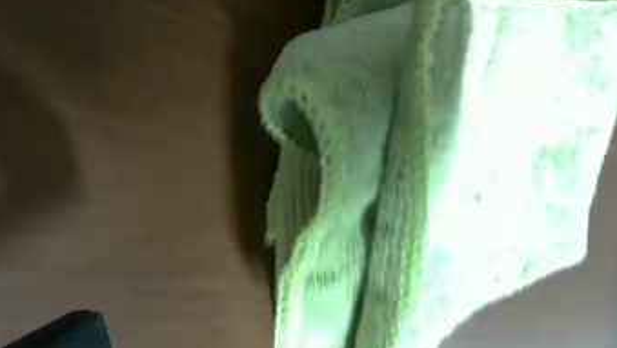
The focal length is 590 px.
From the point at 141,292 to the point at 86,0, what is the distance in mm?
65

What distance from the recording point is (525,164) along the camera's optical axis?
17.3cm

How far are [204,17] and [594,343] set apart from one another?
0.346 m

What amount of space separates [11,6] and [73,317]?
0.056 m

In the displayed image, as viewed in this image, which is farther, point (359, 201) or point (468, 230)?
point (468, 230)

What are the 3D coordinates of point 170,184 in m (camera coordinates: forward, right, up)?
(0.139, -0.031, -0.002)

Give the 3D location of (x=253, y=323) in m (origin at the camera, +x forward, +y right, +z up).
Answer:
(0.166, -0.014, -0.040)

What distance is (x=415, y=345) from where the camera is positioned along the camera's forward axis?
14.3 centimetres

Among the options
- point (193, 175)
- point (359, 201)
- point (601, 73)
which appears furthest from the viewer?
point (601, 73)

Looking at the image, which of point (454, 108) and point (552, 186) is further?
point (552, 186)

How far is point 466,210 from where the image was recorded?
15.8 cm

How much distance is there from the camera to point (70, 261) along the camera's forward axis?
128mm

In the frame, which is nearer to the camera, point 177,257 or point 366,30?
point 366,30

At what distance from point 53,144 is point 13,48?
20 millimetres

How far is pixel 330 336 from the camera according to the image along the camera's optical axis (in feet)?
0.410

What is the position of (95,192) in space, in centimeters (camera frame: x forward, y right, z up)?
(12.8, -4.3, -0.4)

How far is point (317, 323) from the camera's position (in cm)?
12.2

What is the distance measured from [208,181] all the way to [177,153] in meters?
0.011

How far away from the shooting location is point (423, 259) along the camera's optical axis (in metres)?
0.118

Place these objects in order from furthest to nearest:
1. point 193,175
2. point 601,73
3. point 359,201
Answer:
point 601,73 > point 193,175 > point 359,201

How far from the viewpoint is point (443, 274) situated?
0.511ft

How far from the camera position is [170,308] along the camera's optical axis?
0.147 meters

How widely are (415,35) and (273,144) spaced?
2.26 inches
